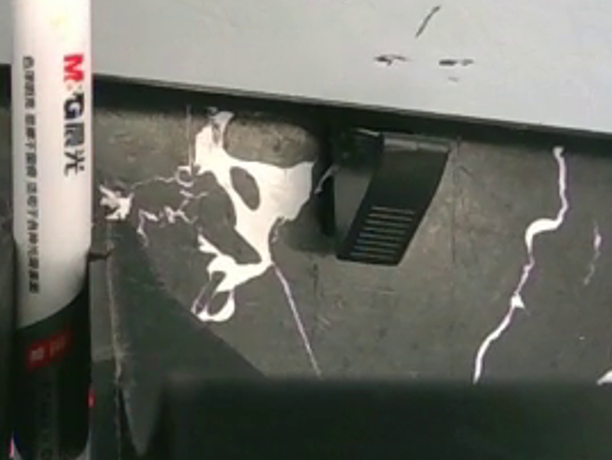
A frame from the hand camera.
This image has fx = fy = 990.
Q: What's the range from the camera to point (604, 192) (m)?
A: Close to 0.23 metres.
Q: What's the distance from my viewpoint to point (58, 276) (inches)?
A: About 5 inches from the camera.
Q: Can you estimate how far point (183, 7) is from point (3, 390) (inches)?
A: About 3 inches, straight-line.
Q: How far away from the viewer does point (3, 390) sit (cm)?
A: Somewhere near 11 centimetres.
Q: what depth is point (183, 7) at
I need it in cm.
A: Looks like 17 centimetres.
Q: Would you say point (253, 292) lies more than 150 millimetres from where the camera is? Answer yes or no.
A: Yes.
